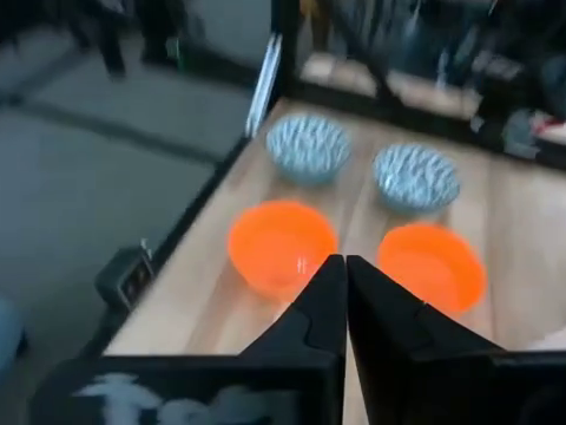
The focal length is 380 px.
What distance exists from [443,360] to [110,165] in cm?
170.7

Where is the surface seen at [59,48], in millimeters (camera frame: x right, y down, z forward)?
(-1261, -927, 2285)

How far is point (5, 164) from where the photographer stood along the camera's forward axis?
1.61 m

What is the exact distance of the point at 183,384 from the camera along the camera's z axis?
34 millimetres

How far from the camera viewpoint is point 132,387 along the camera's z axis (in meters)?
0.04

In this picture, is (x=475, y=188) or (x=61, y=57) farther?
(x=61, y=57)

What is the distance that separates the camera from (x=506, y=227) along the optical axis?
49.5 cm

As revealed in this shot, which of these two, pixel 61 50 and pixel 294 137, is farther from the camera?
pixel 61 50

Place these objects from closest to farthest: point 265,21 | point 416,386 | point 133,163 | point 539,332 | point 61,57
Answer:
point 416,386 < point 539,332 < point 265,21 < point 133,163 < point 61,57

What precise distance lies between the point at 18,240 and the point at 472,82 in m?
1.43

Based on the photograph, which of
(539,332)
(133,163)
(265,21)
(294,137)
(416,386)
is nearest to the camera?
(416,386)

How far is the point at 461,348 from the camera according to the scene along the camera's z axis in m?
0.06

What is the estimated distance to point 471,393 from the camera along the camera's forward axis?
41mm

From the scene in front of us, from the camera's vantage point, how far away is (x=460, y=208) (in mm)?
517

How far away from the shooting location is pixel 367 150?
0.60 m

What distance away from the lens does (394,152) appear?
0.53m

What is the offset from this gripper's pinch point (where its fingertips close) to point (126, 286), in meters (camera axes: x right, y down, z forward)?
(-0.171, 0.053, 0.278)

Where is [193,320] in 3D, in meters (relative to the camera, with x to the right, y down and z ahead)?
(-0.091, 0.111, 0.404)

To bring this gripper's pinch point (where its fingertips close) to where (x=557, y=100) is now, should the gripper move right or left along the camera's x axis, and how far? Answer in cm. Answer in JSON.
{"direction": "right", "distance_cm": 26.8}

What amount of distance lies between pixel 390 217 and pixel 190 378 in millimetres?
494

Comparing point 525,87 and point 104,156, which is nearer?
point 525,87

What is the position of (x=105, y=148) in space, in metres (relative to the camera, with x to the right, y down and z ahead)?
(-0.739, -0.269, 1.676)

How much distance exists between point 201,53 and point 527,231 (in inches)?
25.10

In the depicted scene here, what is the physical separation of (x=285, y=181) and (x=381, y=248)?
17.1 centimetres

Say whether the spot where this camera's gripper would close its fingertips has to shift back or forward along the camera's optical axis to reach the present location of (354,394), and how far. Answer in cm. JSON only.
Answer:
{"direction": "forward", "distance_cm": 24.8}

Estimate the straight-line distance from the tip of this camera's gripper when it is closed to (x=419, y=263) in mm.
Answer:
377

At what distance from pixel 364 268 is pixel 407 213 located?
0.44 metres
